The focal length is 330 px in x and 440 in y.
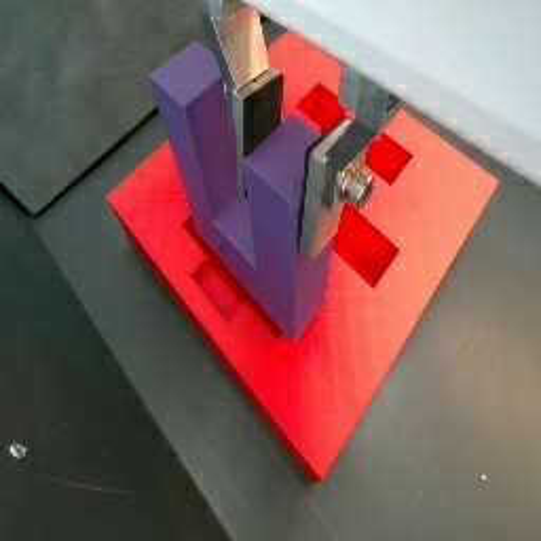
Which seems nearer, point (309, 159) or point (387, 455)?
point (309, 159)

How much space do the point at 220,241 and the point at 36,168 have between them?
0.772 ft

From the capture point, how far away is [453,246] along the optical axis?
0.246 m

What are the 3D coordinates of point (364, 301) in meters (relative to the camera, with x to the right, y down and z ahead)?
(0.070, 0.015, 0.232)

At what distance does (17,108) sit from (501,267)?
465 millimetres

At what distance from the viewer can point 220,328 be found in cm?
22.7

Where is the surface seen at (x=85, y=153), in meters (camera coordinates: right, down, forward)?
(-0.188, -0.094, 0.345)

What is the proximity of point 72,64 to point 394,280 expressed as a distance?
1.124 ft

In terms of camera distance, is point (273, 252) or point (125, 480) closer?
point (273, 252)

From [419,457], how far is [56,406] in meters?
0.243

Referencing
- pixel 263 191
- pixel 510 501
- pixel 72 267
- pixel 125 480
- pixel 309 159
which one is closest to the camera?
pixel 309 159

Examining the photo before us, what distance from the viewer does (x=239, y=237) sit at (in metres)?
0.204

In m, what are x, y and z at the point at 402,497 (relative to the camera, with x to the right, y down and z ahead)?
(0.098, 0.120, 0.233)

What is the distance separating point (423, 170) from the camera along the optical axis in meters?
0.272

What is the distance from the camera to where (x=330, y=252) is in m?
0.173

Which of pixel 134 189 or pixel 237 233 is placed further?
pixel 134 189

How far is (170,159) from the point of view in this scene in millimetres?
284

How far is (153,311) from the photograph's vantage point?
0.291m

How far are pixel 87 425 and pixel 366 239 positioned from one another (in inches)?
8.70

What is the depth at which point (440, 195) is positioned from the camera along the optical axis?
263mm

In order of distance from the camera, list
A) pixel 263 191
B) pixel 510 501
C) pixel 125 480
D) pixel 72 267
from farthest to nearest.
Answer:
pixel 72 267 → pixel 510 501 → pixel 125 480 → pixel 263 191

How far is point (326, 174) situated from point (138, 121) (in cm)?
32.3

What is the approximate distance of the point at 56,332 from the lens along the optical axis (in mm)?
235
